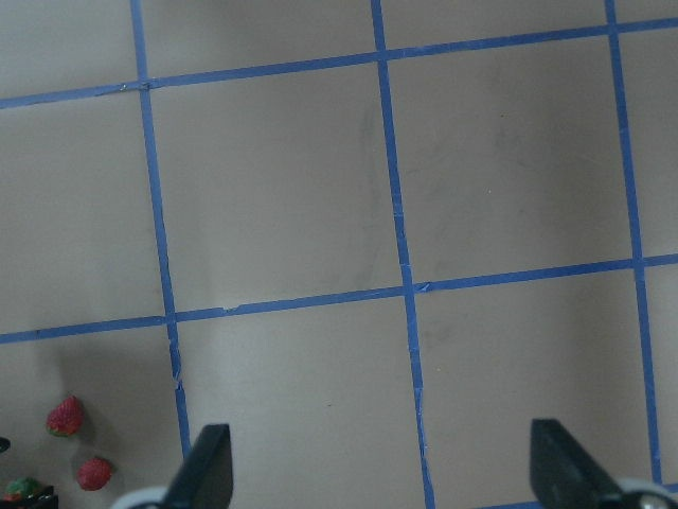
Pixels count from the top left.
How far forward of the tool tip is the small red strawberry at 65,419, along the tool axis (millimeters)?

301

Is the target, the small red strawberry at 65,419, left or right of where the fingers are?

left

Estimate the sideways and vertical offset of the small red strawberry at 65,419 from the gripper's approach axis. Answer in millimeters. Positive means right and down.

-283, 133

